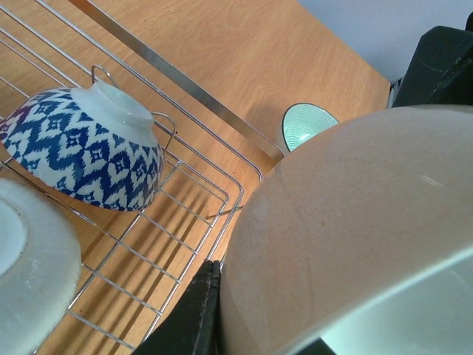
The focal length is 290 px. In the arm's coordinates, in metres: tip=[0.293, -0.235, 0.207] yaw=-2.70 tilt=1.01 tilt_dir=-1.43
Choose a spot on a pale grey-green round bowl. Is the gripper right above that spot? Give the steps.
Pale grey-green round bowl: at (304, 120)
Where the gripper would land: (236, 277)
Gap right in the image ≈ 0.174 m
Gap up in the image ≈ 0.241 m
Image right, in the arm's axes = (cos(yaw), sin(yaw)) = (cos(-2.70), sin(-2.70)) = (-0.904, -0.427)
Image up, in the arm's axes = (-sin(yaw), cos(yaw)) = (0.427, -0.904)
Move = gap right · image right + gap up · image up = 0.174 · (-0.904, -0.427) + 0.241 · (0.427, -0.904) = (-0.054, -0.292) m
Target = tip + move = (0.293, -0.235) + (-0.054, -0.292) = (0.239, -0.527) m
Distance to move = √((-0.054)² + (-0.292)²) = 0.297 m
Lined up (within 0.02 m)? 0.297 ≥ 0.02, so no
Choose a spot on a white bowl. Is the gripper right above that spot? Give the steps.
White bowl: at (40, 248)
Where the gripper would land: (236, 277)
Gap right in the image ≈ -0.072 m
Gap up in the image ≈ 0.020 m
Image right, in the arm's axes = (cos(yaw), sin(yaw)) = (cos(-2.70), sin(-2.70)) = (-0.904, -0.427)
Image up, in the arm's axes = (-sin(yaw), cos(yaw)) = (0.427, -0.904)
Move = gap right · image right + gap up · image up = -0.072 · (-0.904, -0.427) + 0.020 · (0.427, -0.904) = (0.074, 0.013) m
Target = tip + move = (0.293, -0.235) + (0.074, 0.013) = (0.367, -0.222) m
Distance to move = √(0.074² + 0.013²) = 0.075 m
Lined up (within 0.02 m)? 0.075 ≥ 0.02, so no
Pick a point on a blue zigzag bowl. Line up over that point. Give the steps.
Blue zigzag bowl: at (86, 140)
Where the gripper would land: (236, 277)
Gap right in the image ≈ -0.066 m
Gap up in the image ≈ 0.085 m
Image right, in the arm's axes = (cos(yaw), sin(yaw)) = (cos(-2.70), sin(-2.70)) = (-0.904, -0.427)
Image up, in the arm's axes = (-sin(yaw), cos(yaw)) = (0.427, -0.904)
Move = gap right · image right + gap up · image up = -0.066 · (-0.904, -0.427) + 0.085 · (0.427, -0.904) = (0.096, -0.049) m
Target = tip + move = (0.293, -0.235) + (0.096, -0.049) = (0.389, -0.284) m
Distance to move = √(0.096² + (-0.049)²) = 0.108 m
Lined up already (within 0.02 m)? 0.108 ≥ 0.02, so no
